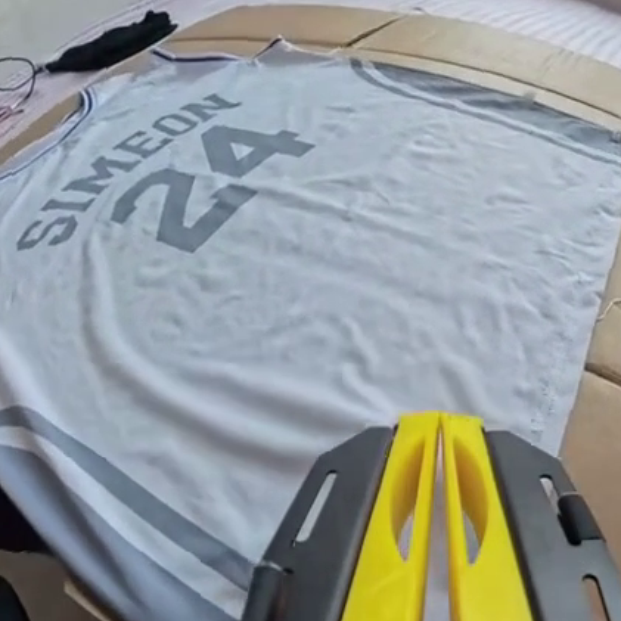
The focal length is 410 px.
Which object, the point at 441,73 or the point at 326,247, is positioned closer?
the point at 326,247

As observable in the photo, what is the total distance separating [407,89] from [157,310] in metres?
0.494

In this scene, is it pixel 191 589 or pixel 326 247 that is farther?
pixel 326 247

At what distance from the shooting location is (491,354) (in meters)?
0.291

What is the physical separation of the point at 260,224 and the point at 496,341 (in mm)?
255

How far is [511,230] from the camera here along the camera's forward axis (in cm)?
37.6

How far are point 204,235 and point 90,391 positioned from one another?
0.183 m

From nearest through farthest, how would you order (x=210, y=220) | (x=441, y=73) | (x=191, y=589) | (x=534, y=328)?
1. (x=191, y=589)
2. (x=534, y=328)
3. (x=210, y=220)
4. (x=441, y=73)

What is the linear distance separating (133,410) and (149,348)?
0.184 ft

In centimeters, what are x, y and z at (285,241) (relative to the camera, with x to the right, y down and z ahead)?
(-2.5, -6.5, 40.3)

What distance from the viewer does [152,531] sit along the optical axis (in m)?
0.256

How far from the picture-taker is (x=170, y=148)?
57.0 cm

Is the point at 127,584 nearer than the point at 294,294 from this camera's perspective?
Yes

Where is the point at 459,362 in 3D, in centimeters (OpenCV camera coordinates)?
(10.9, 3.6, 29.1)

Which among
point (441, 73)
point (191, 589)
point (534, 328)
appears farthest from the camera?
point (441, 73)

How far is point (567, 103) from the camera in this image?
0.577m

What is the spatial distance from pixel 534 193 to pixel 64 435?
20.20 inches

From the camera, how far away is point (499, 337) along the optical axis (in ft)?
0.982

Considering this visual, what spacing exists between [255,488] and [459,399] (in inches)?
6.07

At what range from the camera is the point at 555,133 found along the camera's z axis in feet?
1.656

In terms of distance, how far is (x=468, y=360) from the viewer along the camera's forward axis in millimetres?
290

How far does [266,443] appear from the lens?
28.0 centimetres

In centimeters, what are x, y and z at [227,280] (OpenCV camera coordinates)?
(-7.4, -2.8, 38.3)
